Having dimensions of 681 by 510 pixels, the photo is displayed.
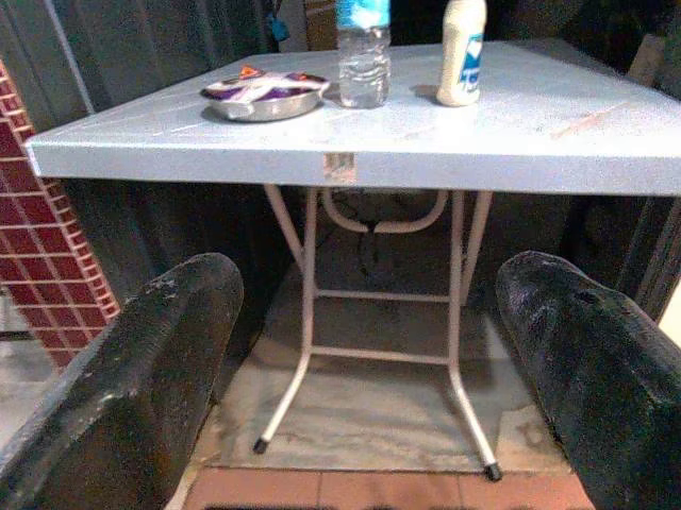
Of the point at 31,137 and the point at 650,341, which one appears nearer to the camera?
the point at 650,341

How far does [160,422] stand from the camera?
0.212ft

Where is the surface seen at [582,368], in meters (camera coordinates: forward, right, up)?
(0.072, 0.040, -0.019)

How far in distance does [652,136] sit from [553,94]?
177mm

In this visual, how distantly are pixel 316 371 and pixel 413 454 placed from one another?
1.043ft

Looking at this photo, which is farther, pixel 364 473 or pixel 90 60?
pixel 364 473

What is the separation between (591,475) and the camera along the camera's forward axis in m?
0.07

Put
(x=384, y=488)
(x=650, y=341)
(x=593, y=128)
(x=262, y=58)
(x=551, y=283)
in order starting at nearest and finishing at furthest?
(x=650, y=341) → (x=551, y=283) → (x=593, y=128) → (x=384, y=488) → (x=262, y=58)

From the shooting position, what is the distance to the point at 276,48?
1283mm

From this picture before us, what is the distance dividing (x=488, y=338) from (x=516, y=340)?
1.16 metres

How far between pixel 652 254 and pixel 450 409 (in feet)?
1.86

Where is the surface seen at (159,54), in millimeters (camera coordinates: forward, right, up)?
(765, -328, 354)

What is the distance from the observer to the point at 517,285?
0.312 feet

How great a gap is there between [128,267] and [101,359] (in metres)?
0.74

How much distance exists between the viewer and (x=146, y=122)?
1.843 ft

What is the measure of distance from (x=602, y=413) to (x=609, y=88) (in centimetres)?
63.7

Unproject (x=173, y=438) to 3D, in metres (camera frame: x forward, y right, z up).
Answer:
(0.069, -0.027, -0.029)

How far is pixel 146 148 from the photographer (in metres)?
0.48

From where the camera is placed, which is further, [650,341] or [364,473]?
[364,473]

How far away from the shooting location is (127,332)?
66mm

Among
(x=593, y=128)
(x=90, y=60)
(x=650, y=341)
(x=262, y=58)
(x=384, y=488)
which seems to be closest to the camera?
(x=650, y=341)

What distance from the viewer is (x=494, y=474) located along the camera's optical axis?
85.8cm

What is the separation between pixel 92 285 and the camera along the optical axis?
0.66 meters
